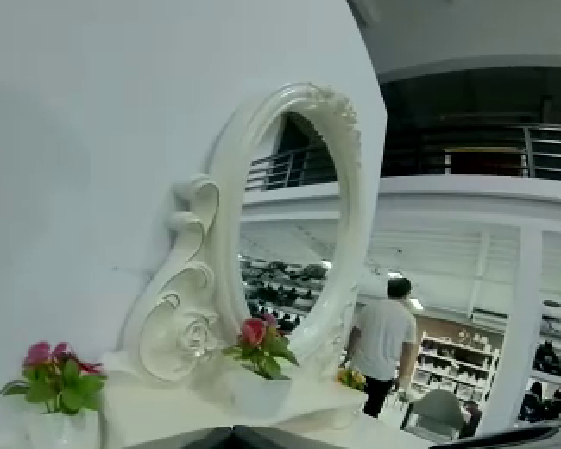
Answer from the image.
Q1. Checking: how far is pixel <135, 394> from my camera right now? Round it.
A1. ~25 centimeters

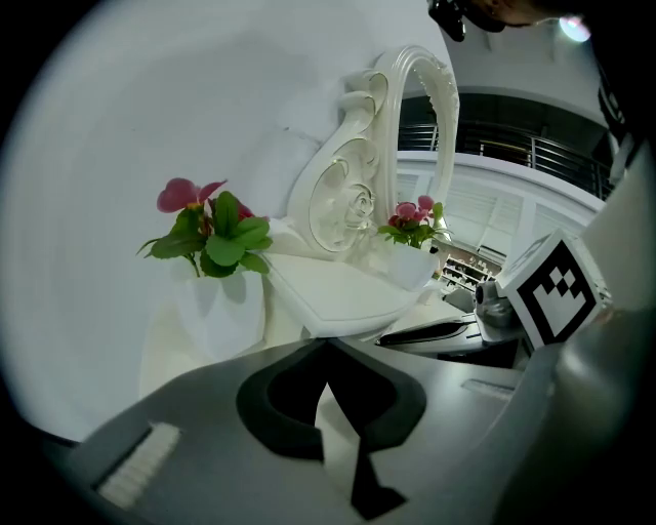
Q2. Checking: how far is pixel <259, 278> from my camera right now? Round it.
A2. ~13 centimeters

